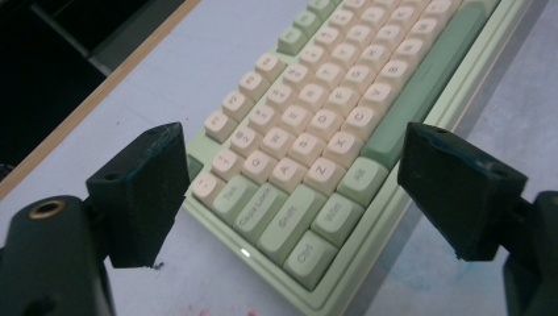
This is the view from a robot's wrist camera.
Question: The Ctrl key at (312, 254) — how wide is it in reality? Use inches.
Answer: 0.7 inches

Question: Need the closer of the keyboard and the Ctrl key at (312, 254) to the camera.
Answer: the Ctrl key

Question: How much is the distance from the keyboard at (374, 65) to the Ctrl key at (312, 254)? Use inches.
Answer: 4.7 inches

